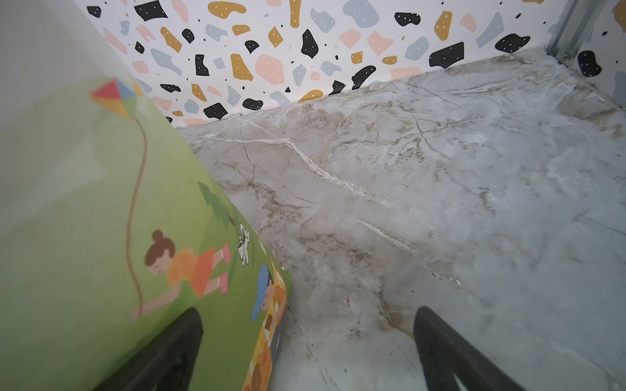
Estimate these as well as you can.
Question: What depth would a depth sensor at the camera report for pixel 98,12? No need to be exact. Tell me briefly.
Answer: In this image, the depth of pixel 98,12 is roughly 40 cm.

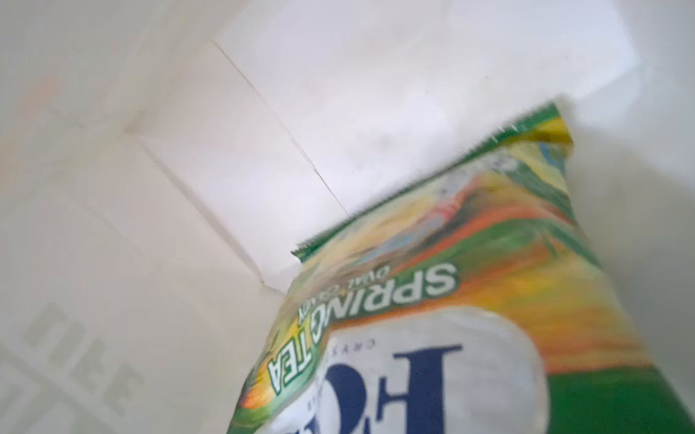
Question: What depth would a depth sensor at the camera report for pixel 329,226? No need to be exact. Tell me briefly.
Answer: In this image, the depth of pixel 329,226 is roughly 22 cm.

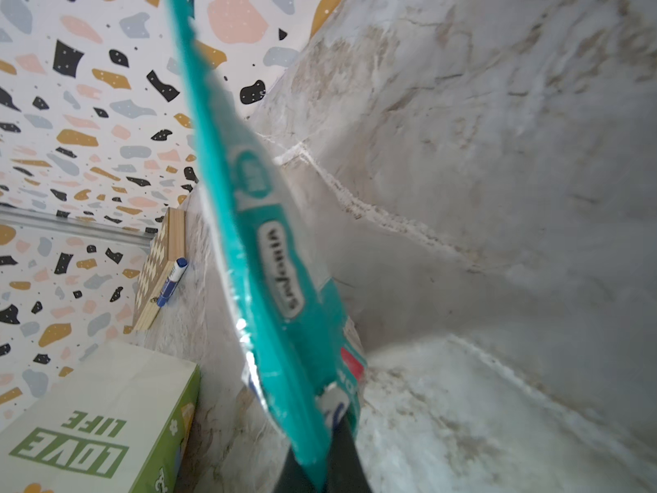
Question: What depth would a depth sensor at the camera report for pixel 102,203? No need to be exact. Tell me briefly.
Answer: In this image, the depth of pixel 102,203 is roughly 64 cm.

